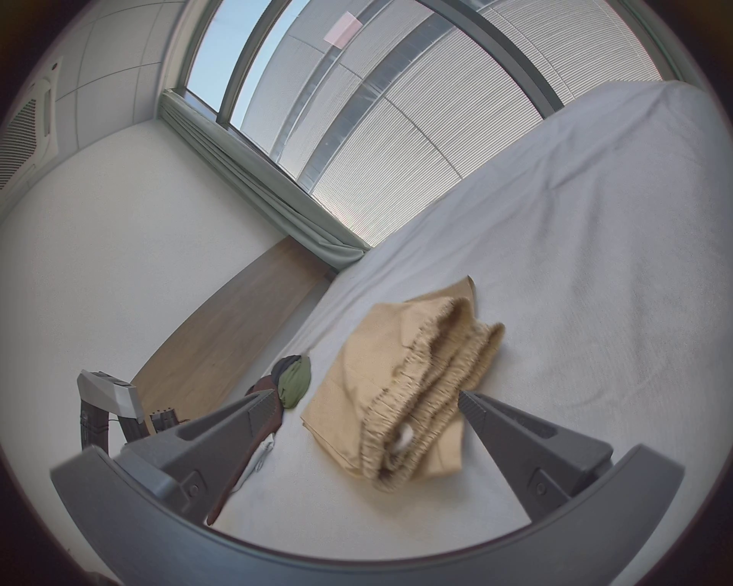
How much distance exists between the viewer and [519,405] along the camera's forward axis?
0.11 metres

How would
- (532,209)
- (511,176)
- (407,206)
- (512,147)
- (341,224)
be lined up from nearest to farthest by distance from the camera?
1. (532,209)
2. (511,176)
3. (512,147)
4. (407,206)
5. (341,224)

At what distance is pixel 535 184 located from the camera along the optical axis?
27.0 cm

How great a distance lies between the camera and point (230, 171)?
1115mm

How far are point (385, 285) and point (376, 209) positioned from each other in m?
0.80

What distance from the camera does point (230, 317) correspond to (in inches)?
35.78

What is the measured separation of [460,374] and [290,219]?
4.386 ft

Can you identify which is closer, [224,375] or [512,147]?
[512,147]

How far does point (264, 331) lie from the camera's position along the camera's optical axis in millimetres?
988

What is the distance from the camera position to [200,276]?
91.5 centimetres

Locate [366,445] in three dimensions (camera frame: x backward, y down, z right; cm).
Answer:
(-12.3, 11.0, 0.1)

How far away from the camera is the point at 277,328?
40.96 inches

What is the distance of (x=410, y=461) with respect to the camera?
0.12 meters

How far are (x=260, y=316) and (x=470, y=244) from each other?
1.05 metres

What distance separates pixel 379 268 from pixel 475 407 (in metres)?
0.65

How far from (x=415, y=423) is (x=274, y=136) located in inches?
64.07

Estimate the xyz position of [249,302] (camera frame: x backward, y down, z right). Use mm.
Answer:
(-1006, 48, -641)

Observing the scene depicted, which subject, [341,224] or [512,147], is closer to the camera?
[512,147]

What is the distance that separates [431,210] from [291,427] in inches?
34.29

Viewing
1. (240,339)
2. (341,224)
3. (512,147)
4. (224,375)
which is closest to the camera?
(512,147)

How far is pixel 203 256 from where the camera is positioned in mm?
964

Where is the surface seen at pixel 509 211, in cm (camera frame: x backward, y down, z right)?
(-29.1, -14.8, 25.8)

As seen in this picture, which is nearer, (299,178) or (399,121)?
(399,121)
